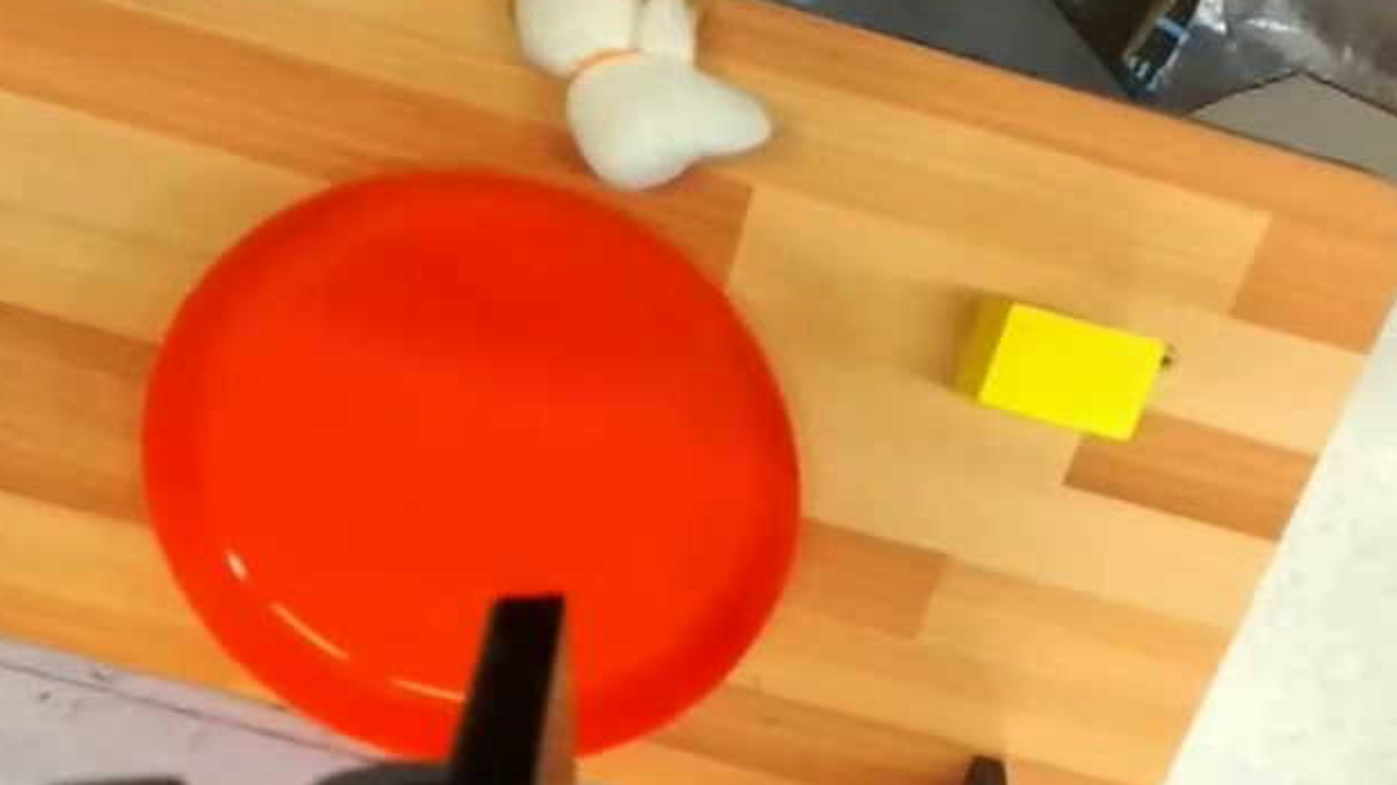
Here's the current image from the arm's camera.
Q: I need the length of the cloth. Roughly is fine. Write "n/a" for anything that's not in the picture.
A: n/a
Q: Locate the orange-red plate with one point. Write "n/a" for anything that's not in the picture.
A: (476, 442)
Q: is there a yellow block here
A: Yep.
